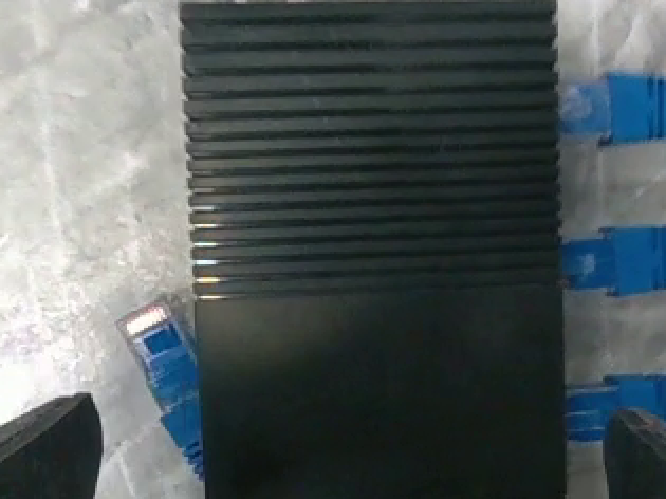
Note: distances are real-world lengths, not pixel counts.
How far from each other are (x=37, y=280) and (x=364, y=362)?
74mm

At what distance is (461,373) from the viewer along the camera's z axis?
161 mm

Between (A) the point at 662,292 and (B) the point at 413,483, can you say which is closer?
(B) the point at 413,483

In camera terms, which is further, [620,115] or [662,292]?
[662,292]

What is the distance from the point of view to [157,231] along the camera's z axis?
192 millimetres

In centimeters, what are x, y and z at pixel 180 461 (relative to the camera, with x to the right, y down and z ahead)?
(-3.2, 4.5, 19.2)

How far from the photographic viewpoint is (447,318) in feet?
0.529

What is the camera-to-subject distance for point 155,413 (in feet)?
0.629

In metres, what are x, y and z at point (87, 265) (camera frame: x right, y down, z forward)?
(-0.050, 0.004, 0.192)

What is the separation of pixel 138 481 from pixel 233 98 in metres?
0.083

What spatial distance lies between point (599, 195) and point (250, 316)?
84mm

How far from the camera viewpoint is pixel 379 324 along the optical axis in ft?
0.528

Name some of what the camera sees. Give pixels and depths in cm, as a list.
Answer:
- switch (381, 400): 16.1 cm
- loose blue plug (168, 360): 18.6 cm

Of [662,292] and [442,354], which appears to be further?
[662,292]

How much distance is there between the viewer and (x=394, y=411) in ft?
0.528

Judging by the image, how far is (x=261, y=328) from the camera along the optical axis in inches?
6.31

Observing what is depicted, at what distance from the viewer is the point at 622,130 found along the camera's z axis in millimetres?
176
